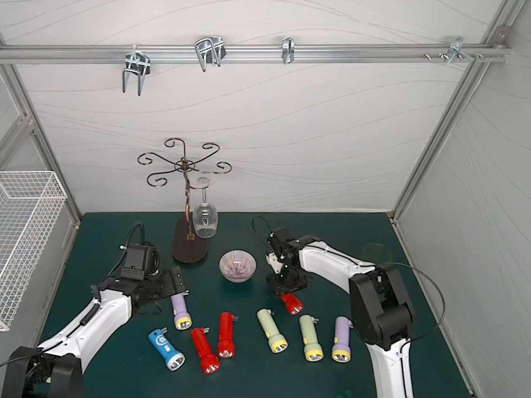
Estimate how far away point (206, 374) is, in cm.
86.3
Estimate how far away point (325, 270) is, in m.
0.697
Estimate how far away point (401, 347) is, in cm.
60.5
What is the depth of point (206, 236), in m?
0.948
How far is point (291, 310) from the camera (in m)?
0.977
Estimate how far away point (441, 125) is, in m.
0.986
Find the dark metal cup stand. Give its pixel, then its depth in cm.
(187, 247), 113.7 cm
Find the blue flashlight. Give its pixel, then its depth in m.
(174, 360), 0.860 m
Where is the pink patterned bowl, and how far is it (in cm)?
(236, 266), 107.5 cm
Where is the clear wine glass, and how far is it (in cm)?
(203, 213), 91.0 cm
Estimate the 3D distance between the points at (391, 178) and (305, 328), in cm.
62.6
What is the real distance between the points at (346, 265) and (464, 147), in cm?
60.4
